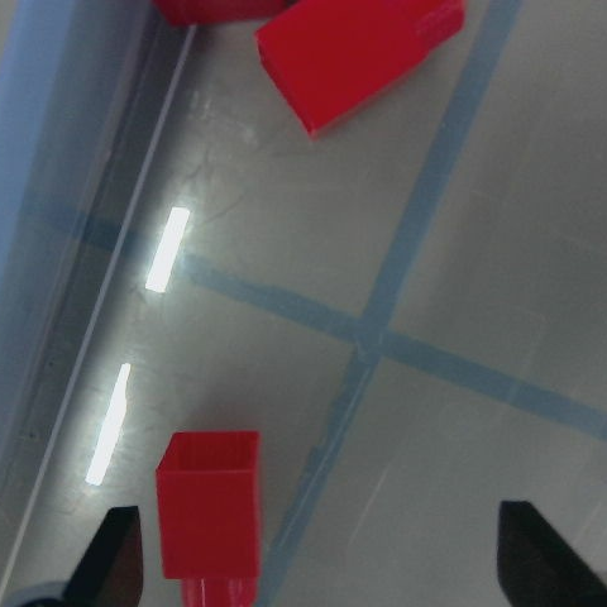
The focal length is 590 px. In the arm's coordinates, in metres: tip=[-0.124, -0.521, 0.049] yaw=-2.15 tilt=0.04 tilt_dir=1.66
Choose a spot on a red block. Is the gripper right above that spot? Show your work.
Red block: at (209, 500)
Where the gripper would land: (309, 444)
Gap right in the image ~ -0.031 m
Gap up in the image ~ -0.002 m
Image right, in the arm's axes = (cos(yaw), sin(yaw)) = (cos(-2.15), sin(-2.15)) = (-0.547, -0.837)
Image up, in the arm's axes = (-sin(yaw), cos(yaw)) = (0.837, -0.547)
Move = gap right * image right + gap up * image up = -0.031 * (-0.547, -0.837) + (-0.002) * (0.837, -0.547) = (0.015, 0.027) m
Goal = tip + move = (-0.124, -0.521) + (0.015, 0.027) = (-0.109, -0.494) m
Length of the move = sqrt(0.015**2 + 0.027**2) = 0.031 m
Lined up (within 0.02 m)? 0.031 >= 0.02, so no
